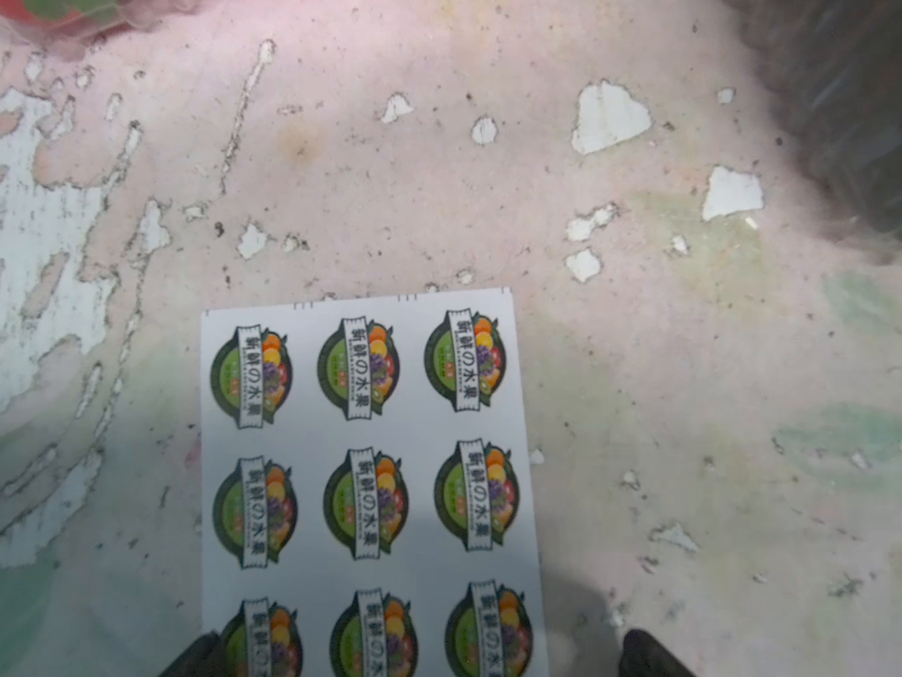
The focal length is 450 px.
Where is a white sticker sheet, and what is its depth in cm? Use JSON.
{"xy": [376, 609], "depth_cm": 9.8}
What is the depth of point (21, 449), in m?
0.102
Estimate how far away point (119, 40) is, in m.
0.116
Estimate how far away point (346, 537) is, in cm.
10.0
